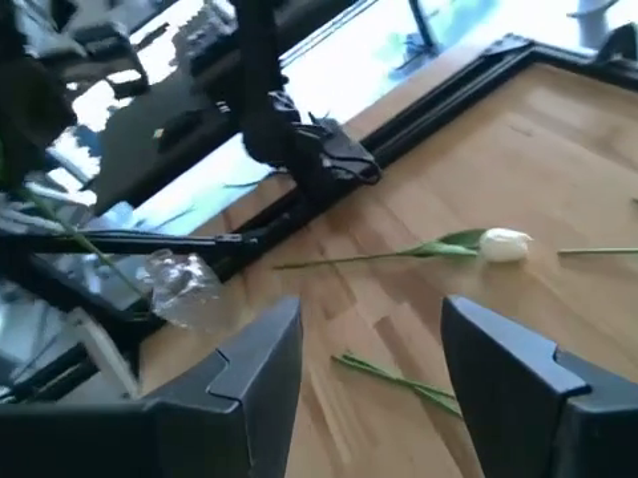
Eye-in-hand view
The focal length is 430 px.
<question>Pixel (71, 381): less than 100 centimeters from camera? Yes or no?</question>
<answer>Yes.</answer>
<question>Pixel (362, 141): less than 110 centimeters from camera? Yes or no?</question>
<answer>Yes.</answer>
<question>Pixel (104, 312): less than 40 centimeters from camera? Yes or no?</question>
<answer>No.</answer>
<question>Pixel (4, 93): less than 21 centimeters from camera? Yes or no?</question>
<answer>No.</answer>
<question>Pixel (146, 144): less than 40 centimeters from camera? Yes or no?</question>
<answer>No.</answer>
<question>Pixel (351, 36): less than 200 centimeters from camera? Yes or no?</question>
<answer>No.</answer>
